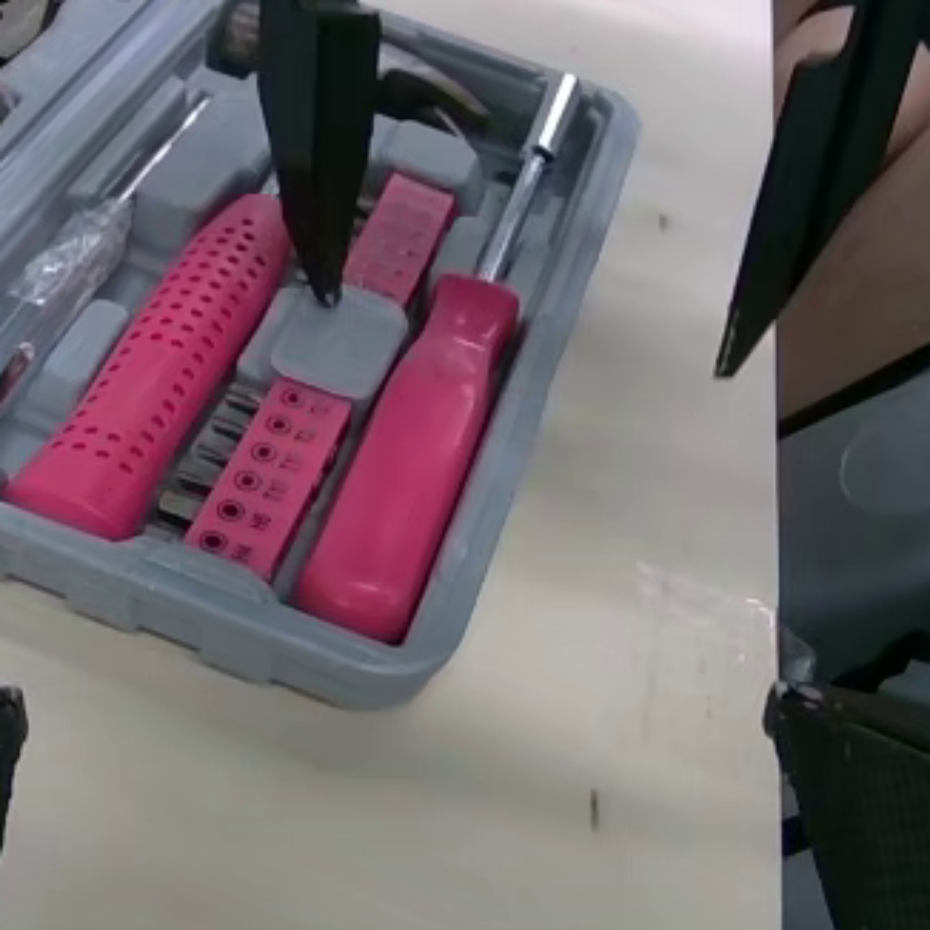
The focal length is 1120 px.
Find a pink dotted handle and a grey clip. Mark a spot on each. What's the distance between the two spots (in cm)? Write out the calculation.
Pink dotted handle: pixel (149, 372), depth ~ 20.1 cm
Grey clip: pixel (332, 343), depth ~ 21.0 cm
Offset across the image ~ 3.4 cm
Depth offset = 21.0 - 20.1 = 0.9 cm
Total distance = sqrt(offset across the image**2 + depth offset**2) = sqrt(3.4**2 + 0.9**2) = 3.5 cm
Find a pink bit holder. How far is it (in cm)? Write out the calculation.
Pixel: (261, 455)
Edge pixels: (235, 453), (315, 498)
Size in the image = sqrt((315 - 235)**2 + (498 - 453)**2) = 92 px
Actual size ~ 1.6 cm
Depth = focal length * actual size / size in the image = 1120 * 1.6 / 92 = 19.5 cm
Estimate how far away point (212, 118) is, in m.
0.252
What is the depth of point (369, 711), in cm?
17.5
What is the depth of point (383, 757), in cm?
17.2
